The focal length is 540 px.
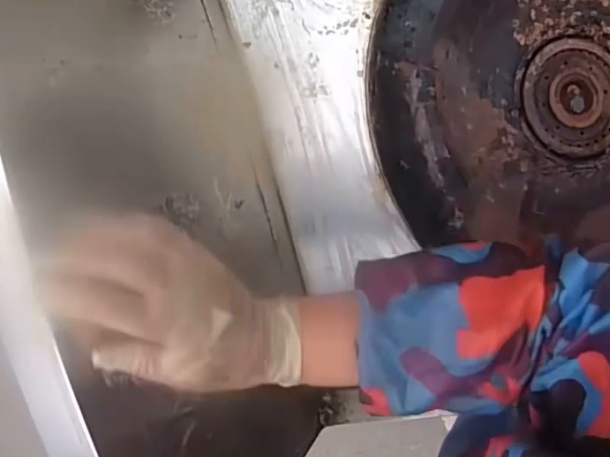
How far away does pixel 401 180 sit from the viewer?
1.546ft

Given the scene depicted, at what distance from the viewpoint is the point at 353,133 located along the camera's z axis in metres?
0.549

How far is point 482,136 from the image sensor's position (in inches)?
20.28

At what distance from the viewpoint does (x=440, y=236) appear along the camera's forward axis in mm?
456

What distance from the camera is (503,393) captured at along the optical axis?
1.043 feet

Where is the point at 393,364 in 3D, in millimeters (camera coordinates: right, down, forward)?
(55, 81, 316)

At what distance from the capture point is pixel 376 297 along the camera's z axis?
343 millimetres

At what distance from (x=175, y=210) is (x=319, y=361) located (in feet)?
0.446

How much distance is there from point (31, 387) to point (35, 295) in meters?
0.065

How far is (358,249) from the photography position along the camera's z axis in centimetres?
57.2

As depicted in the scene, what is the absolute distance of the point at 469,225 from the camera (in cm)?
45.3

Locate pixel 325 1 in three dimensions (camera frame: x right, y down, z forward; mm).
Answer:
(28, -235, 528)

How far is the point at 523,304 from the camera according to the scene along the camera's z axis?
30.0 centimetres

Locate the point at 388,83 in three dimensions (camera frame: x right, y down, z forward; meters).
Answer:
(0.074, -0.122, 0.448)
